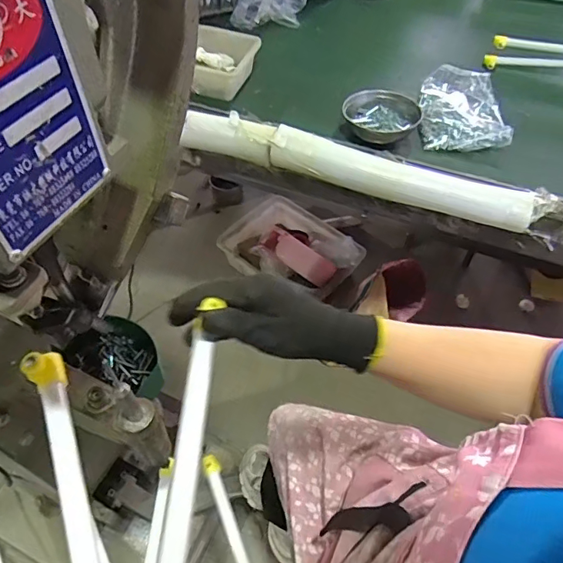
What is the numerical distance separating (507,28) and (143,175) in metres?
1.454

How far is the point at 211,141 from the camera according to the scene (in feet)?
3.031

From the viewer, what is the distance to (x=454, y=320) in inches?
72.46

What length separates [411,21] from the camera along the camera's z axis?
1.241 metres

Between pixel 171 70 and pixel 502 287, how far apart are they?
187.4 centimetres

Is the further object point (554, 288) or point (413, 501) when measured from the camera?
point (554, 288)

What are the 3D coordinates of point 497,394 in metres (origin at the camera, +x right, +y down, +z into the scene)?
(0.176, 0.092, 0.378)

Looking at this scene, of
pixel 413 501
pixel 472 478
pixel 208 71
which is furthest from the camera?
pixel 208 71

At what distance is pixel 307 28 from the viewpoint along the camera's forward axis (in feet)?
4.090

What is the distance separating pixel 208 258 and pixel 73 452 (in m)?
1.814

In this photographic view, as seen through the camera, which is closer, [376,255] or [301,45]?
[301,45]

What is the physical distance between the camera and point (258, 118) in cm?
94.8

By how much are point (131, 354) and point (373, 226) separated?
58.07 inches

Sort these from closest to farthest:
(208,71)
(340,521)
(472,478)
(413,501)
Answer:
(472,478) < (413,501) < (340,521) < (208,71)

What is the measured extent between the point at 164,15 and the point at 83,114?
3.18 inches

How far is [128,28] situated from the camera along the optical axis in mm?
258

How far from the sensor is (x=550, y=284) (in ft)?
6.068

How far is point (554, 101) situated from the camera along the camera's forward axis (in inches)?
43.29

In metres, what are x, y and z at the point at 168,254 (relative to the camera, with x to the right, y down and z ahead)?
(-0.495, -0.116, 2.039)

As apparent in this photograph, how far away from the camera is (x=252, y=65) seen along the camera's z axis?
1058 mm

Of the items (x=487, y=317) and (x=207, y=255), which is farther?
(x=207, y=255)

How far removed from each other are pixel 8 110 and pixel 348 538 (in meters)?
0.495

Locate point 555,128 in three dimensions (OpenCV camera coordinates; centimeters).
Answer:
(61.5, -34.4, 103.6)
